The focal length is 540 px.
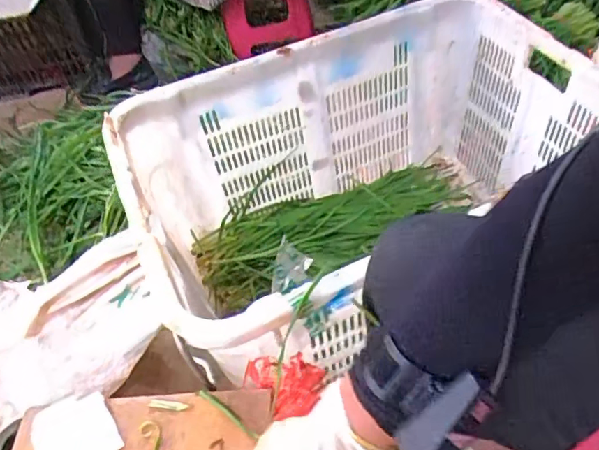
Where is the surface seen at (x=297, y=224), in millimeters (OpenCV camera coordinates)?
(-3, 0, 1043)

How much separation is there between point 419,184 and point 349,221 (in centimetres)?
18.2

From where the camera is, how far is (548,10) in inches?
51.47

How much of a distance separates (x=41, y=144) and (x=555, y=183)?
4.074 feet

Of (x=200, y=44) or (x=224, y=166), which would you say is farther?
(x=200, y=44)

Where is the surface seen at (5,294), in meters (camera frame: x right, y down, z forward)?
(-0.505, 0.120, 0.963)

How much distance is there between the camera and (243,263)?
993 mm

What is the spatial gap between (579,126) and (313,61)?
45.3 centimetres

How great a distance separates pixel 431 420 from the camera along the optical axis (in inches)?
13.50

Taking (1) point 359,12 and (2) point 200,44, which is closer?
(1) point 359,12

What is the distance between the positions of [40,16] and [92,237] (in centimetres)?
77.2

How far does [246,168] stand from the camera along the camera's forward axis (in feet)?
3.390

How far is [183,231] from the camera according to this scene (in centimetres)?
103.8

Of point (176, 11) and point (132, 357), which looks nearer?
point (132, 357)

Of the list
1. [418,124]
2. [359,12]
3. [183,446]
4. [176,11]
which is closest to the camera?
[183,446]

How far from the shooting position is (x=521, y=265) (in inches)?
12.47

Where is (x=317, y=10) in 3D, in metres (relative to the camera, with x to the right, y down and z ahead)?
(0.059, -0.698, 1.769)

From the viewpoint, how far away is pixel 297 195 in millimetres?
1119

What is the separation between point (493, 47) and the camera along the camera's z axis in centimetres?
102.6

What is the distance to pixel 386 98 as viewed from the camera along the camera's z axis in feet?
3.441

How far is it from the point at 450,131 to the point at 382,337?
82.3 cm

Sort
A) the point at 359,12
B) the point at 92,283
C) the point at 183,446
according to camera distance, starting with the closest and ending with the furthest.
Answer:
the point at 183,446, the point at 92,283, the point at 359,12

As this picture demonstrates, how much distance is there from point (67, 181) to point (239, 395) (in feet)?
2.633
